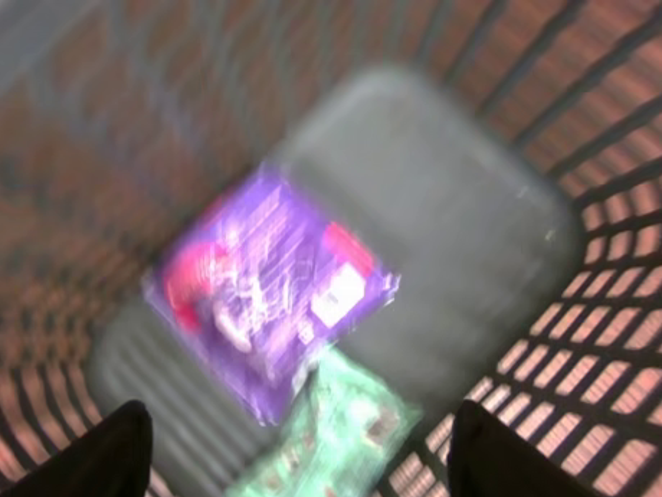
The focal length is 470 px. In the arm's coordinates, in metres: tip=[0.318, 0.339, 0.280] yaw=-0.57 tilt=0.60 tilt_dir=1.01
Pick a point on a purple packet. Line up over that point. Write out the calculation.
Purple packet: at (266, 281)
Spot straight below the gripper: (294, 358)
Gap right in the image ~ -0.019 m
Gap up in the image ~ 0.053 m
Image right, in the arm's axes = (cos(yaw), sin(yaw)) = (cos(-0.57), sin(-0.57)) = (0.842, -0.540)
Image up, in the arm's axes = (-sin(yaw), cos(yaw)) = (0.540, 0.842)
Move = gap right * image right + gap up * image up = -0.019 * (0.842, -0.540) + 0.053 * (0.540, 0.842) = (0.013, 0.055) m
Goal = tip + move = (0.318, 0.339) + (0.013, 0.055) = (0.331, 0.394) m
Distance to move = sqrt(0.013**2 + 0.055**2) = 0.057 m
Lined up already (within 0.02 m)? 0.057 >= 0.02, so no
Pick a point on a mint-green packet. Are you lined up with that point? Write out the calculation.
Mint-green packet: at (350, 424)
Spot straight below the gripper: (294, 358)
Gap right in the image ~ 0.040 m
Gap up in the image ~ -0.046 m
Image right, in the arm's axes = (cos(yaw), sin(yaw)) = (cos(-0.57), sin(-0.57)) = (0.842, -0.540)
Image up, in the arm's axes = (-sin(yaw), cos(yaw)) = (0.540, 0.842)
Move = gap right * image right + gap up * image up = 0.040 * (0.842, -0.540) + (-0.046) * (0.540, 0.842) = (0.009, -0.060) m
Goal = tip + move = (0.318, 0.339) + (0.009, -0.060) = (0.327, 0.279) m
Distance to move = sqrt(0.009**2 + (-0.060)**2) = 0.061 m
Lined up (within 0.02 m)? 0.061 >= 0.02, so no
